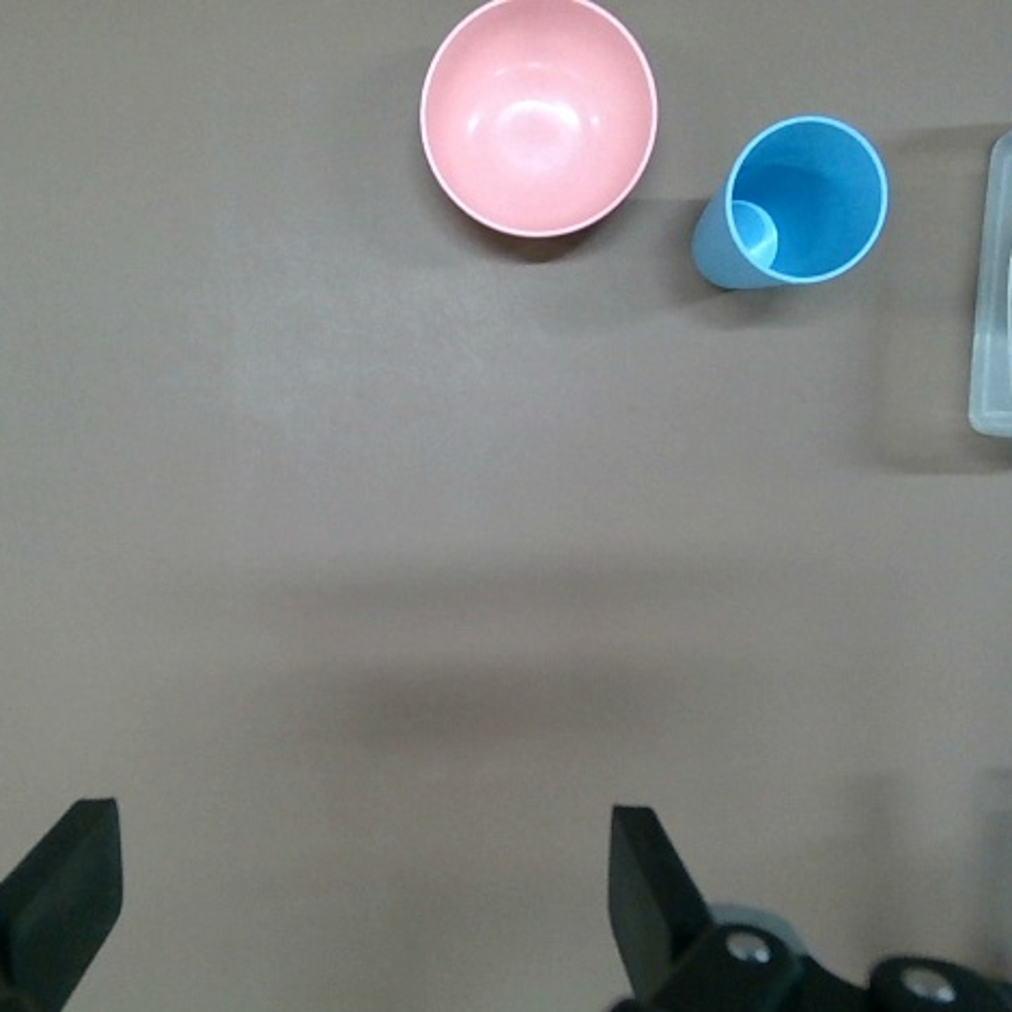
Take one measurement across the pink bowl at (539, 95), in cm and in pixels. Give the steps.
Actual size ≈ 13.6 cm
Opposite edges: (420, 118), (655, 118)
Apparent size = 655 - 420 = 235 px
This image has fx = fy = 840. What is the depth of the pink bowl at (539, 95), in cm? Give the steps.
Distance from the camera = focal length × actual size / apparent size = 840 × 13.6 / 235 = 48.6 cm
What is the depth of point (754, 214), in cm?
52.6
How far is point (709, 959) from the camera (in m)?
0.102
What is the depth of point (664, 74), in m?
0.523
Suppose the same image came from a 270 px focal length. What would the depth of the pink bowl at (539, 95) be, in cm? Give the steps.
Distance from the camera = focal length × actual size / apparent size = 270 × 13.6 / 235 = 15.6 cm
